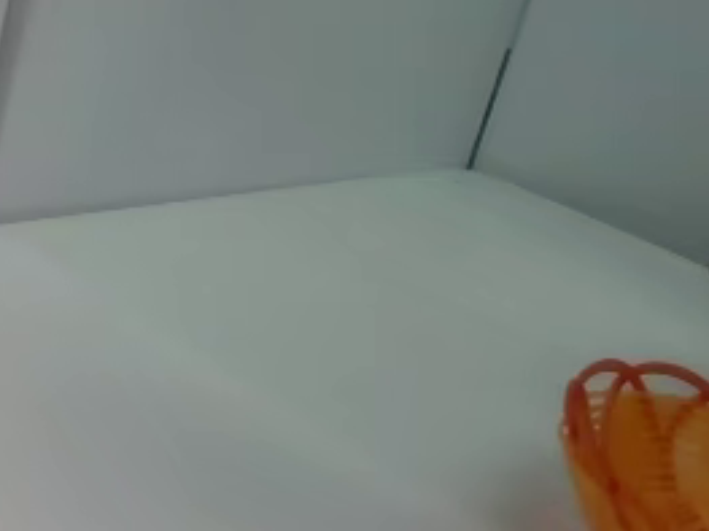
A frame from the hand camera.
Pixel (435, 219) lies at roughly 0.827 meters from the camera.
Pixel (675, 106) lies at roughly 0.911 meters from the camera.
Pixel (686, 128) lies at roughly 0.910 meters from the camera.
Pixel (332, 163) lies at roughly 0.827 meters from the camera.
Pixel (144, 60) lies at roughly 0.658 meters from the camera.
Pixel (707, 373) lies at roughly 0.710 meters from the camera.
